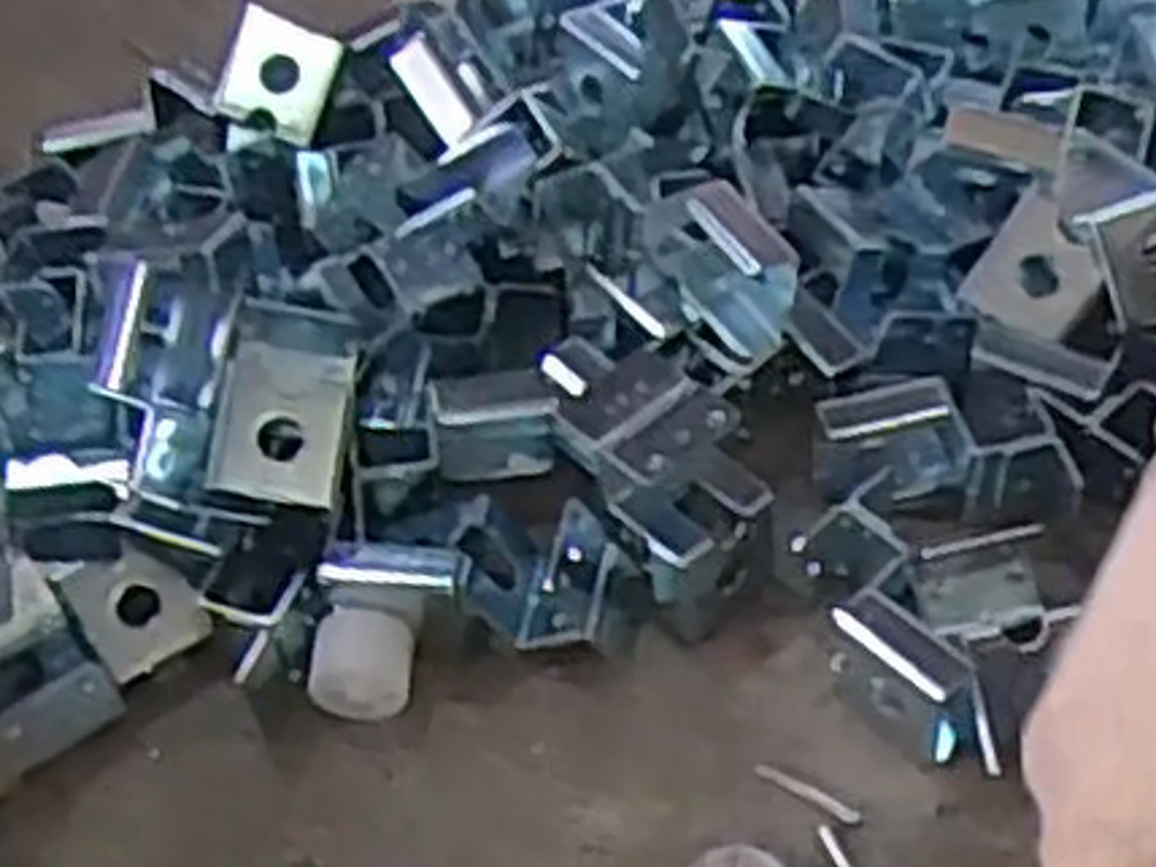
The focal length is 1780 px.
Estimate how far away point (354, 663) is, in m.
0.615
